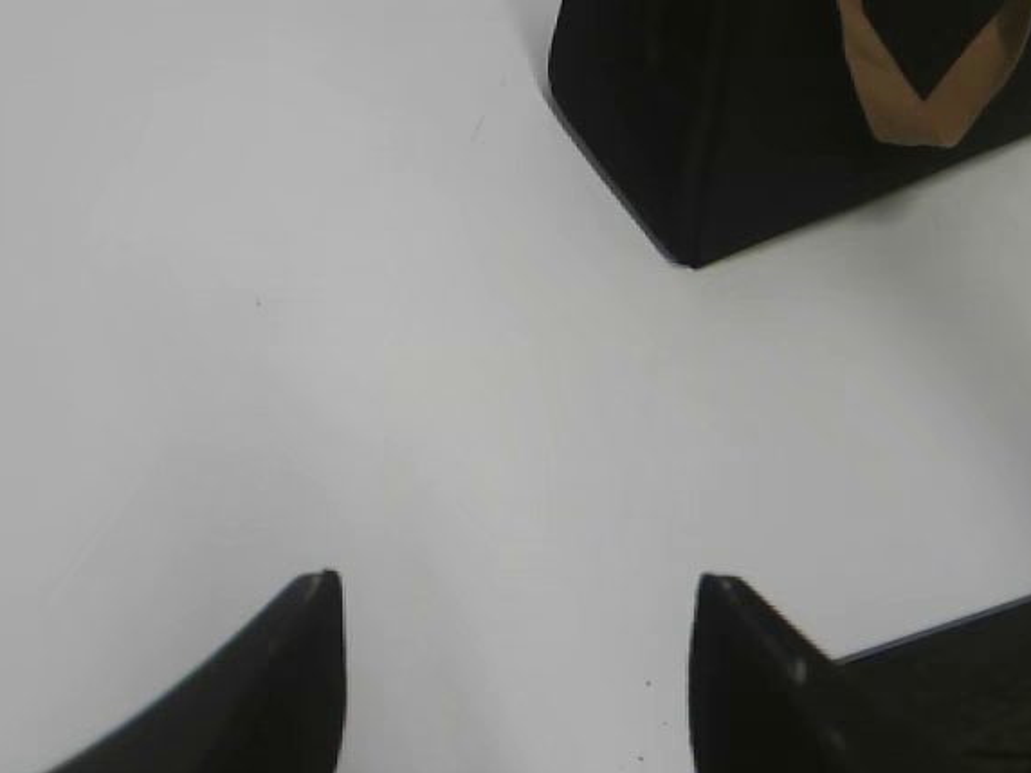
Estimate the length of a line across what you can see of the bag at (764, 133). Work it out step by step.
True size ~ 23.1 cm
Edge pixels: (575, 133), (1028, 133)
Apparent size = 1028 - 575 = 453 px
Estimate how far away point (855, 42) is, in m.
0.36
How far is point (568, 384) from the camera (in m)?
0.40
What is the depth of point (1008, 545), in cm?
35.3
